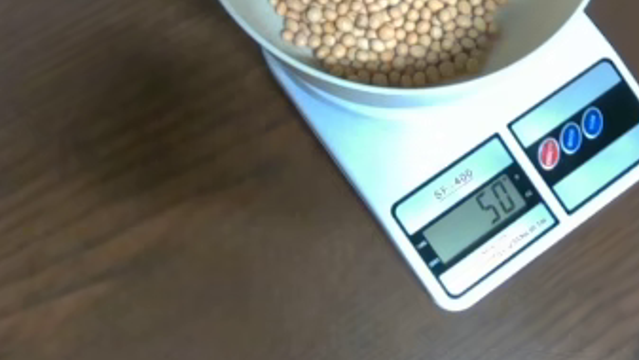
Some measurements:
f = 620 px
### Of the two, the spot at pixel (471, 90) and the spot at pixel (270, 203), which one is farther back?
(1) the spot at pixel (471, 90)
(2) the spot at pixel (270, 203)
(2)

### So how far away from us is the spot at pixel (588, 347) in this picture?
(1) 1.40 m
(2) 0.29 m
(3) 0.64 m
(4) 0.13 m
(2)

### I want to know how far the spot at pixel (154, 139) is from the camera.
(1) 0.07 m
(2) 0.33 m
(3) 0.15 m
(2)

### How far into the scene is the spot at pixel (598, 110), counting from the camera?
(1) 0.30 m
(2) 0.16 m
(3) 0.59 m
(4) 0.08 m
(1)

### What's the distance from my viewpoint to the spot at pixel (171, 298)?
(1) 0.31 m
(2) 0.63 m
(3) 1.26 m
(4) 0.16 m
(1)

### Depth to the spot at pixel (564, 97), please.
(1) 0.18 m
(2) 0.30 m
(2)

